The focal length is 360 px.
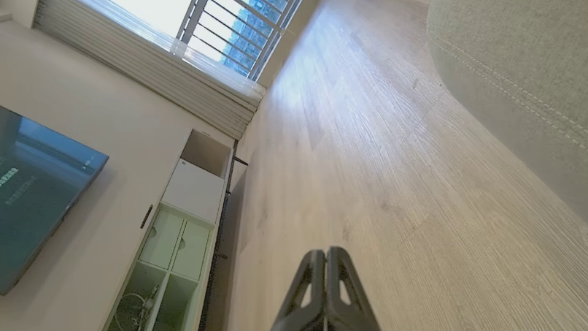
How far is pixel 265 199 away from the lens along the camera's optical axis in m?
1.993

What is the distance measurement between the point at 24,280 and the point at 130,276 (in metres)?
0.474

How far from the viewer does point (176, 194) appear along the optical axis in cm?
203.0

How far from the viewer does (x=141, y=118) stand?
324.9cm

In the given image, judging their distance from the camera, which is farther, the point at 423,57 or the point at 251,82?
the point at 251,82

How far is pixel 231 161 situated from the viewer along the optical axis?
2661 mm

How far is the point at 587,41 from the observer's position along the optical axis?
197 millimetres

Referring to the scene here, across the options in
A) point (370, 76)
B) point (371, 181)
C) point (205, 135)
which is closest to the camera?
point (371, 181)

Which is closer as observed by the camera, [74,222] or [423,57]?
[423,57]

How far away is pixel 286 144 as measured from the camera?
216.1 centimetres

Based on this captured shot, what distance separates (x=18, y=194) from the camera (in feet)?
6.131

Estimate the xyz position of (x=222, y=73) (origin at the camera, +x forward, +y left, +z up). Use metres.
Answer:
(3.782, 0.704, 0.899)

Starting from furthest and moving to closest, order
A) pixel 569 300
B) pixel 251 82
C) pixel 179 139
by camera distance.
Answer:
pixel 251 82 > pixel 179 139 > pixel 569 300

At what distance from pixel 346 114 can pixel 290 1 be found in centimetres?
257.7

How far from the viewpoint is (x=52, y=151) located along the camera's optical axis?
88.32 inches

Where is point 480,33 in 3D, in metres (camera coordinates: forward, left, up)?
(0.300, -0.155, 0.109)

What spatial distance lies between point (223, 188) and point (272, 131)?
591mm

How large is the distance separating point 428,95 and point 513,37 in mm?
792

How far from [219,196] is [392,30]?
134.4 cm

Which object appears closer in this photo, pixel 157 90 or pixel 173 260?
pixel 173 260

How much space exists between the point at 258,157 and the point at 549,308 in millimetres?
2304

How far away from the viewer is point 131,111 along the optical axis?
325.4 cm

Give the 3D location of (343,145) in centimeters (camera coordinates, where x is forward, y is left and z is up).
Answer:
(138.7, -19.2, 7.4)
